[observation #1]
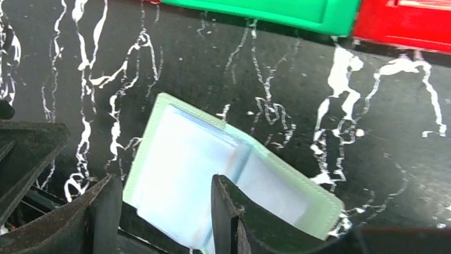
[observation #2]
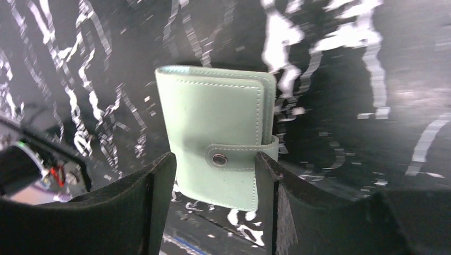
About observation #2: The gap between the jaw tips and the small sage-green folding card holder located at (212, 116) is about 2.6 centimetres.
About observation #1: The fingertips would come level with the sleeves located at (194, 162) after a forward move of 6.8 centimetres.
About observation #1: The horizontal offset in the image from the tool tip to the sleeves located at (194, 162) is 1.8 centimetres right.
